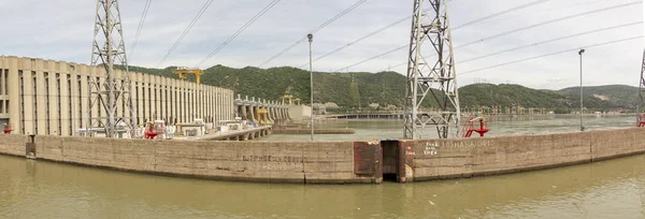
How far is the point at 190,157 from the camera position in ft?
85.9

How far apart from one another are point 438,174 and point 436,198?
12.6 ft

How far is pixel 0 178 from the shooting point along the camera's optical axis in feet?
91.7

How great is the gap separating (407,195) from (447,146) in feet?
16.4

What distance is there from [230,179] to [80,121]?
3832 centimetres

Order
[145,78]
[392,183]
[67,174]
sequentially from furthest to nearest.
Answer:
1. [145,78]
2. [67,174]
3. [392,183]

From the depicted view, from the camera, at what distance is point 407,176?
24.1m

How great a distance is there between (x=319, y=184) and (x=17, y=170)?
82.7 feet

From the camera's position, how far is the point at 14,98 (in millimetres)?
45000

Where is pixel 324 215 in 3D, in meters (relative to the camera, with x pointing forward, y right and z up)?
(18.30, 0.07, -4.86)

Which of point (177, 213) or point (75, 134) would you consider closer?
point (177, 213)

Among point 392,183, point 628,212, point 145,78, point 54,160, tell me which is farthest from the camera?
point 145,78

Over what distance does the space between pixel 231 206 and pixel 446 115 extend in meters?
20.8

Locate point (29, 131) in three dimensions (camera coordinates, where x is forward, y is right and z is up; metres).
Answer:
(46.00, -33.82, -2.54)

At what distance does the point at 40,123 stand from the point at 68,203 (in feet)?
109

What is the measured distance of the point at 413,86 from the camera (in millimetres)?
31516

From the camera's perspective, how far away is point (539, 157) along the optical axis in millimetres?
28281

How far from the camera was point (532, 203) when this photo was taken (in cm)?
2016

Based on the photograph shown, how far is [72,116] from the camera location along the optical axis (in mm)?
51688

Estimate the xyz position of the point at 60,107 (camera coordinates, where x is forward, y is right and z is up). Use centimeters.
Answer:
(5003, -3287, 20)

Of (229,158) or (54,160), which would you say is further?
(54,160)

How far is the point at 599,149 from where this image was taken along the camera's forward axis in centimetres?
3341

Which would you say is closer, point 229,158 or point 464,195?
point 464,195
